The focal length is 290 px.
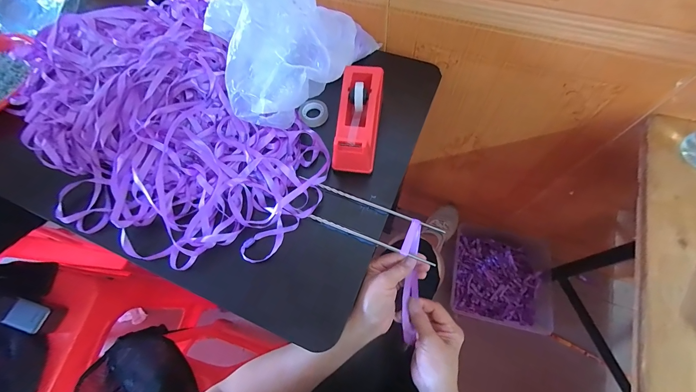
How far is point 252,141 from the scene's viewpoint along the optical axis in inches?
17.29

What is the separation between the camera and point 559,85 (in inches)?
20.00

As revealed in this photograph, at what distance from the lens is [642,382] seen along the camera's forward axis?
337 mm

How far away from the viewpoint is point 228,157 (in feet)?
1.416

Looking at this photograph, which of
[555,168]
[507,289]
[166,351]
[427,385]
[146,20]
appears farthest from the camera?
[507,289]

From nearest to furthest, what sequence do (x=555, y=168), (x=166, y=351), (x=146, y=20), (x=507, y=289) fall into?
(x=146, y=20) < (x=166, y=351) < (x=555, y=168) < (x=507, y=289)

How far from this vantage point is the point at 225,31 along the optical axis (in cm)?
41.5

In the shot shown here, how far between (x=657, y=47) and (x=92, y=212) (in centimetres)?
84.7

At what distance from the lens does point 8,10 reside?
27.17 inches

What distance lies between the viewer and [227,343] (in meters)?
1.066

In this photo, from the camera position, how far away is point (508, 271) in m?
0.983

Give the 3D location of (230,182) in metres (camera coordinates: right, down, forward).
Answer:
(-0.165, -0.020, 0.410)

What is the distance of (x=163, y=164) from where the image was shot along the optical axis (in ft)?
1.384

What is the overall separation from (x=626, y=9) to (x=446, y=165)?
49.8 centimetres

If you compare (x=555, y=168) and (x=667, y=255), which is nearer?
(x=667, y=255)

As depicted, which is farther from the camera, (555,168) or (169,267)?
(555,168)

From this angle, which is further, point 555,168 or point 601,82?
point 555,168

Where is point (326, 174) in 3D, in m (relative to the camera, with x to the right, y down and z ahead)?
(-0.033, -0.031, 0.437)

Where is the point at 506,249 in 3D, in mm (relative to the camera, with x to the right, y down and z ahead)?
(552, 185, 1020)

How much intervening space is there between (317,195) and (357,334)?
0.619 ft

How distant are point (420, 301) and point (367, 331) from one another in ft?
0.339

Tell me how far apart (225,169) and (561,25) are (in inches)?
20.86

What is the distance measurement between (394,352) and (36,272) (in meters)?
0.873
